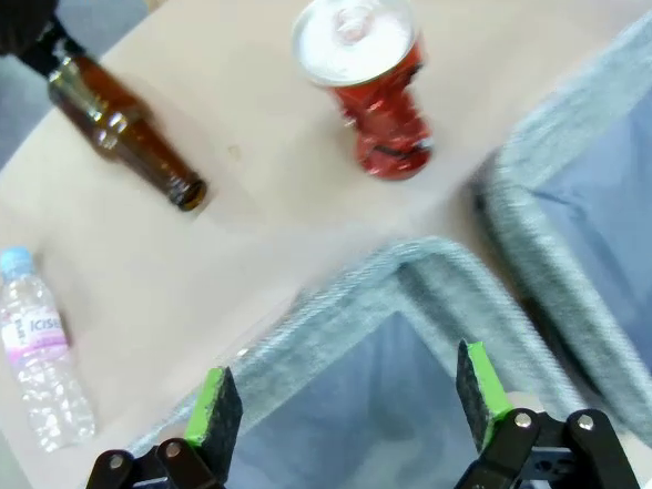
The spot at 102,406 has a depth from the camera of 27.0 cm.
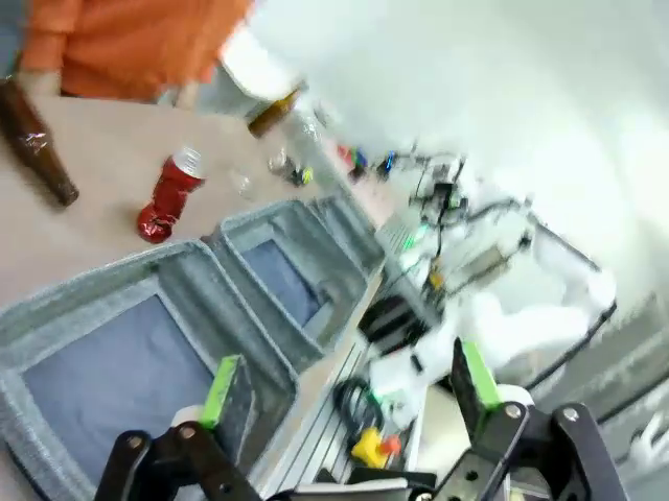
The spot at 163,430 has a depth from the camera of 31.6 cm.
